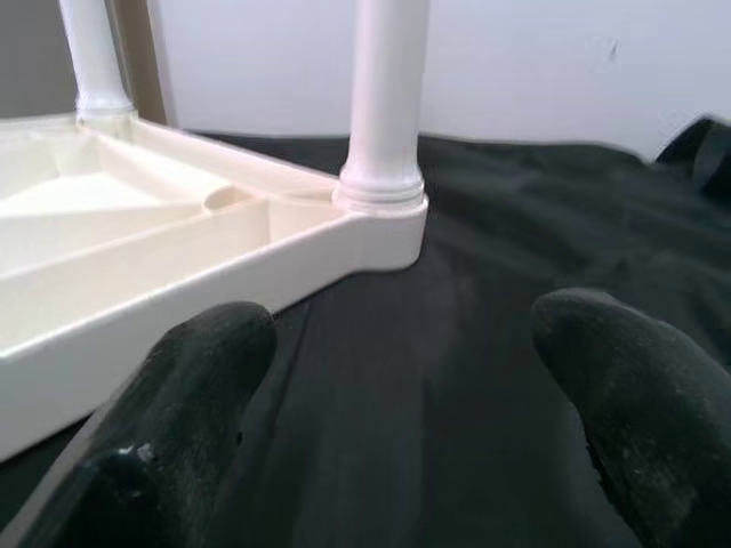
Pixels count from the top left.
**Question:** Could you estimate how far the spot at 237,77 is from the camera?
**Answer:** The depth is 48.7 centimetres.

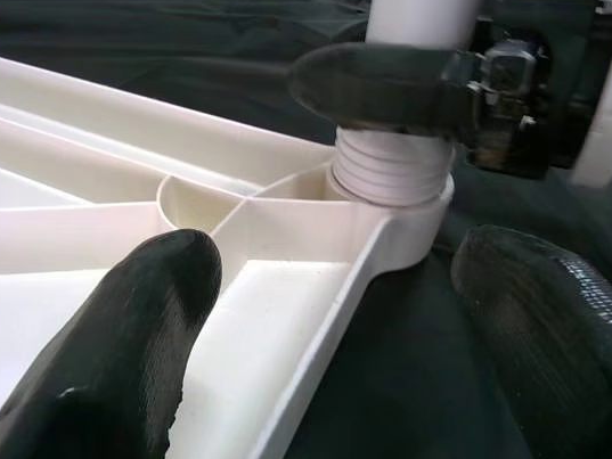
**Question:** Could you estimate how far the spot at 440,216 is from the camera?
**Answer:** The depth is 19.1 centimetres.

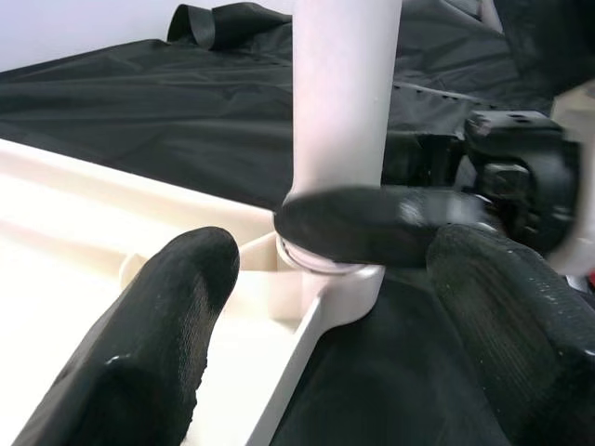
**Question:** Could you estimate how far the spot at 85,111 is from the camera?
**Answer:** The depth is 35.3 centimetres.

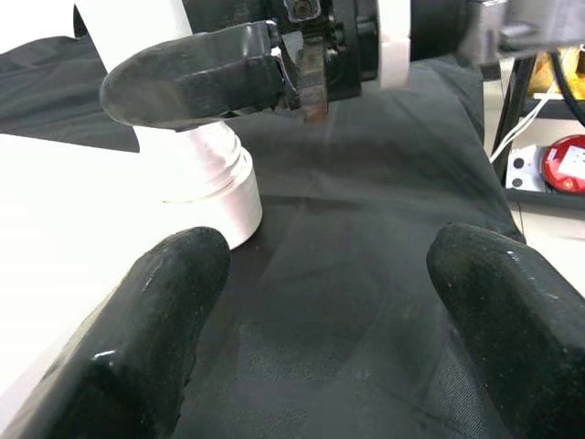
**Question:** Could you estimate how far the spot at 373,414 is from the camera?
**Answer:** The depth is 12.7 centimetres.

